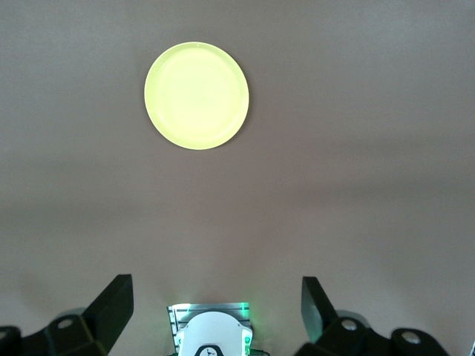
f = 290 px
Do the fingers need to come up or go down in the wrist cam's view to aim at the yellow plate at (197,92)? Camera frame says up.
How far apart sideways are the gripper tips and the yellow plate, and in what direction? 6.2 cm left.
